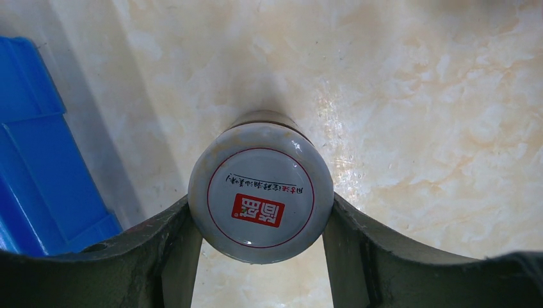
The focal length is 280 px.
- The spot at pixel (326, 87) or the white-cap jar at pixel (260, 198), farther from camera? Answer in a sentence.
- The spot at pixel (326, 87), it's more distant.
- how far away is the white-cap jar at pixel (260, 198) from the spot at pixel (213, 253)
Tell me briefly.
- 136 millimeters
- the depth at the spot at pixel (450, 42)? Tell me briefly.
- Looks like 192 millimeters.
